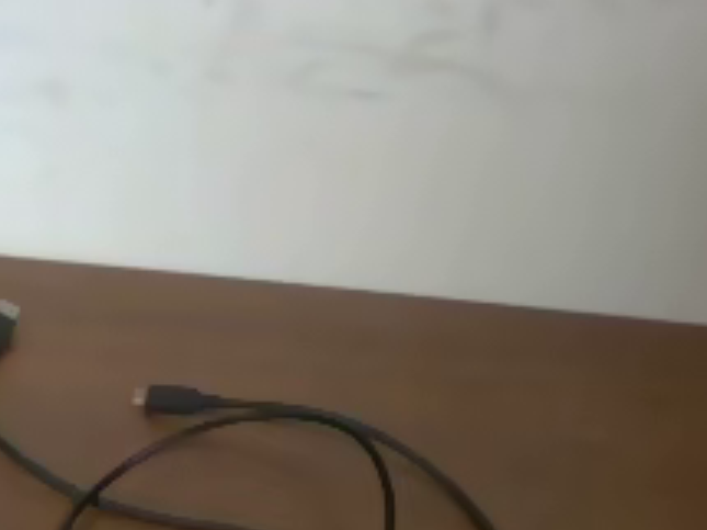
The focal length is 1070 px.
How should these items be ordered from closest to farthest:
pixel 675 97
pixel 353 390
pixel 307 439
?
pixel 307 439
pixel 353 390
pixel 675 97

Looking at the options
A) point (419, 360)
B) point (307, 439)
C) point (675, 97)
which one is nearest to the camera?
point (307, 439)

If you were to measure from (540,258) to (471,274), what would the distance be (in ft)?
0.132

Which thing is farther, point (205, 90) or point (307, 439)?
point (205, 90)

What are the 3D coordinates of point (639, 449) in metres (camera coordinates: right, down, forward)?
(0.132, 0.087, 0.510)

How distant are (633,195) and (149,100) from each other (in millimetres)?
274

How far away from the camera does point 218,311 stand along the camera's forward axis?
0.585 metres

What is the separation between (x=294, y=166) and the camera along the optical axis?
607 millimetres

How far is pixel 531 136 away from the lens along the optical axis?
2.007 feet

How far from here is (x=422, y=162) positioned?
61.2 cm

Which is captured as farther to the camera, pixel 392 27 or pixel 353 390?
pixel 392 27

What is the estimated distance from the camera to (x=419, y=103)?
59.9 cm

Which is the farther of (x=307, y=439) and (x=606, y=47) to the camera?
(x=606, y=47)

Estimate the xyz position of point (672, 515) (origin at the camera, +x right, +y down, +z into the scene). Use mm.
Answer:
(134, 107, 462)

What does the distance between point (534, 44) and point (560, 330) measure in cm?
15.7

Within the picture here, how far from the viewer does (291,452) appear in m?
0.462

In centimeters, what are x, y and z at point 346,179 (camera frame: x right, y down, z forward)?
(-0.5, -4.7, 61.2)

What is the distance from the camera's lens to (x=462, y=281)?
2.104 feet

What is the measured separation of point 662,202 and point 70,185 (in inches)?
13.13

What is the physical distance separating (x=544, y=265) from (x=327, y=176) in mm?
138

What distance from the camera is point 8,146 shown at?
0.588m

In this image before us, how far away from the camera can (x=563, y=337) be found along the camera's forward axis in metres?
0.619

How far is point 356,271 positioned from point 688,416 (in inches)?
7.80
